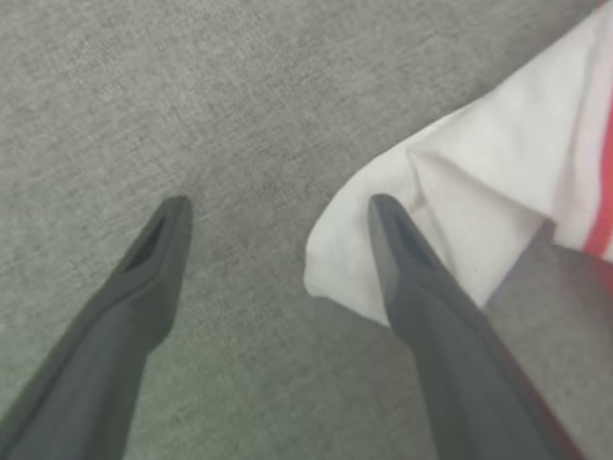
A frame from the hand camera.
the surface at column 548, row 117 distance from lens ... 3.7 in
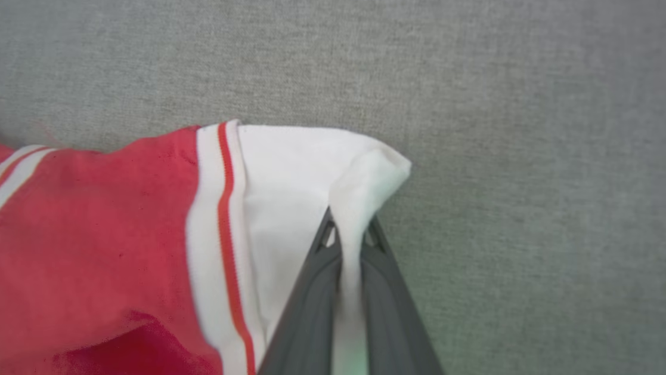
the surface at column 280, row 80 distance from lens ... 5.0 in
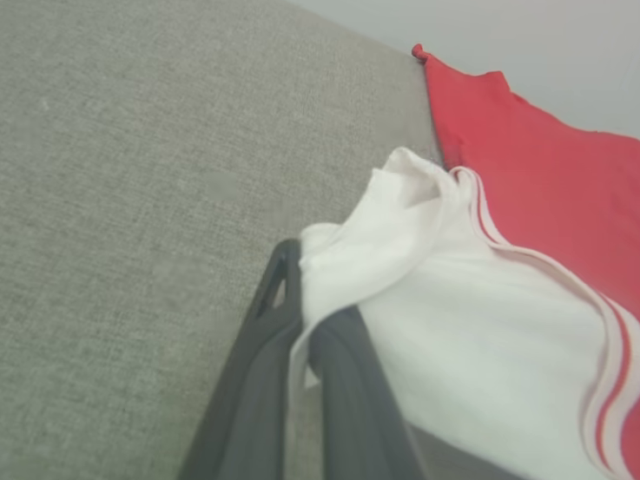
the surface at column 344, row 102 distance from lens ... 10.6 in
